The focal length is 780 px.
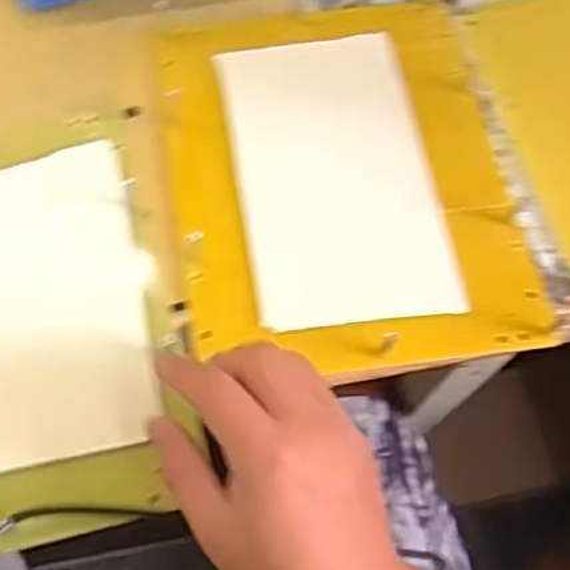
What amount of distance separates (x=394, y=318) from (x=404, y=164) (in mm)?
99

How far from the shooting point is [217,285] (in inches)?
16.98

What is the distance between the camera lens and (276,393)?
33.0 centimetres

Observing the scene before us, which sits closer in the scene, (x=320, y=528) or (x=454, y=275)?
(x=320, y=528)

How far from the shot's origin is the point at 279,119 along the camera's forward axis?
47.7cm

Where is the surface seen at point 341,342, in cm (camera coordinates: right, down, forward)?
(3.0, 3.1, 43.0)

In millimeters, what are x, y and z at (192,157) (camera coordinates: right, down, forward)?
(-55, -76, 461)

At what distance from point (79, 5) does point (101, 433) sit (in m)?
0.29

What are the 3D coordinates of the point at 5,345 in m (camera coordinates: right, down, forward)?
(-0.152, 0.033, 0.412)

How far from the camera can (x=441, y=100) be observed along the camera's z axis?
0.49m

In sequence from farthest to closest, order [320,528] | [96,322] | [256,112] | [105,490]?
[256,112] > [96,322] > [105,490] > [320,528]

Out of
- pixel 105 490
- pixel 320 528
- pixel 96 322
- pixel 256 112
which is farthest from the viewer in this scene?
pixel 256 112

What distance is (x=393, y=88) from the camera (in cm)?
49.3

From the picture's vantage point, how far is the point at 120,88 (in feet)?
1.58

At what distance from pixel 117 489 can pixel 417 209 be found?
230 millimetres

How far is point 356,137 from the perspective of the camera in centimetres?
47.9

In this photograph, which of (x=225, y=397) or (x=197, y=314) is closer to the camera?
(x=225, y=397)

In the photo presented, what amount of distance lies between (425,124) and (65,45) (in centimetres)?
23.4

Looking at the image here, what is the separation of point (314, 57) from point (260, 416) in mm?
268

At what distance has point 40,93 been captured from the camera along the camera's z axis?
476 millimetres

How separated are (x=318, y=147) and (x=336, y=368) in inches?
5.41

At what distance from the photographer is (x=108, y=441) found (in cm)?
40.2

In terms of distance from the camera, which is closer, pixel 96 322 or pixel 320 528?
pixel 320 528
